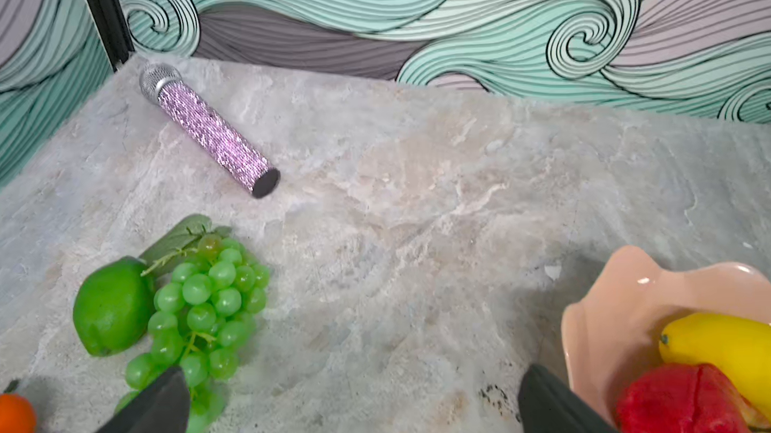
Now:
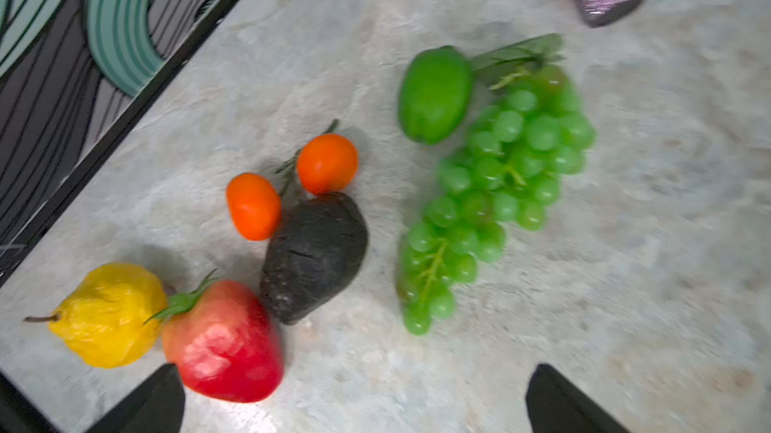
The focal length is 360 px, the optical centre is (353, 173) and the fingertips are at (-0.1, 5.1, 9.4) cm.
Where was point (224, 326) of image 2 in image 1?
out of view
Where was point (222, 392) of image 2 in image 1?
out of view
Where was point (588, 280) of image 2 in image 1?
[316, 394]
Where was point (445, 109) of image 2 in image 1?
[117, 311]
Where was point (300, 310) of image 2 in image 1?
out of view
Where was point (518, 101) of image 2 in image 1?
[177, 273]
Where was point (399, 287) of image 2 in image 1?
out of view
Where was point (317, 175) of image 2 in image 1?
out of view
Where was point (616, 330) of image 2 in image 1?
[354, 425]
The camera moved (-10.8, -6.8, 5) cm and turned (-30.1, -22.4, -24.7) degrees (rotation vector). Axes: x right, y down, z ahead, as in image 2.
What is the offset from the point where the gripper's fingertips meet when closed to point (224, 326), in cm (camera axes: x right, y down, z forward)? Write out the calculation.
Same point in image 1: out of view, so can't triangulate
Estimated depth: about 20.0 cm
Right of the camera: about -7.1 cm
Down from the camera: about 7.9 cm
Offset = (right, down, depth) - fingertips = (-7.1, 7.9, 20.0) - (-0.1, 5.1, 9.4) = (-7.0, 2.8, 10.6) cm
Is that point where the fingertips would close? no
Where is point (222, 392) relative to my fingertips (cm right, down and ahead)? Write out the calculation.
Same point in image 1: out of view, so can't triangulate
Estimated depth: about 20.4 cm
Right of the camera: about -7.4 cm
Down from the camera: about 11.6 cm
Offset = (right, down, depth) - fingertips = (-7.4, 11.6, 20.4) - (-0.1, 5.1, 9.4) = (-7.3, 6.5, 11.0) cm
Is that point where the fingertips would close? no
